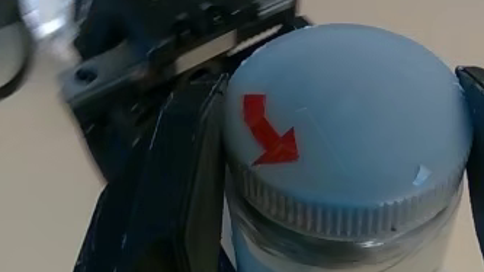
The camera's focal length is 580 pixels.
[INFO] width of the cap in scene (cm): 4.8
